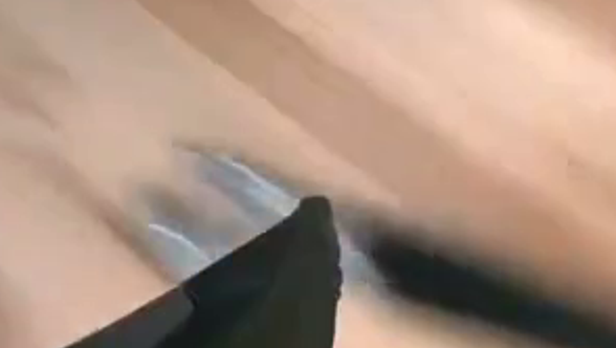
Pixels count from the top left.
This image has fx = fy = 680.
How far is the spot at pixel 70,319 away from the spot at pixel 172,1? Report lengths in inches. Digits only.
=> 5.8
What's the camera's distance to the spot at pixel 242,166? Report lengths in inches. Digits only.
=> 11.4
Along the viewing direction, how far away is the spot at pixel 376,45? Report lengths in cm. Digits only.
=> 26.3
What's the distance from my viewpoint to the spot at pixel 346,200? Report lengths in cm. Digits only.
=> 27.0
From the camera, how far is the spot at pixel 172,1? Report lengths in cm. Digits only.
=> 30.5
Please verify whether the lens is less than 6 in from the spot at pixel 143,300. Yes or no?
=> No
